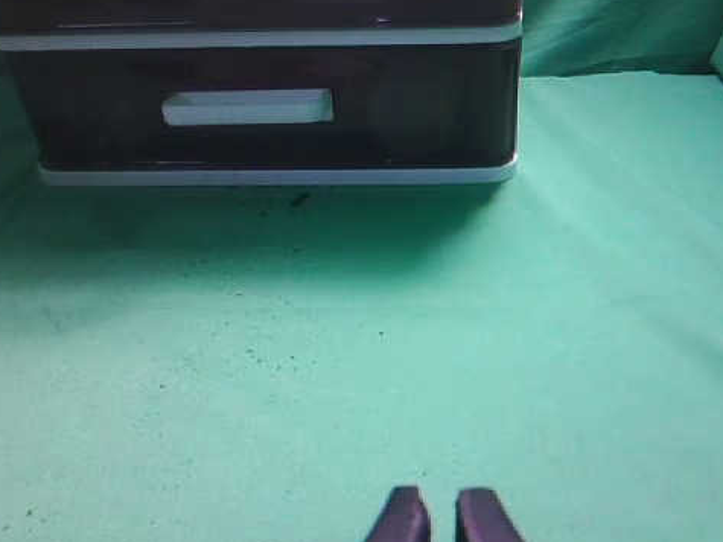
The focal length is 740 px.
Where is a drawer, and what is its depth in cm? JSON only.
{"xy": [376, 107], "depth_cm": 47.2}
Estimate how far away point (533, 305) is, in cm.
38.8
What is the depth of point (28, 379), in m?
0.349
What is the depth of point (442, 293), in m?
0.399
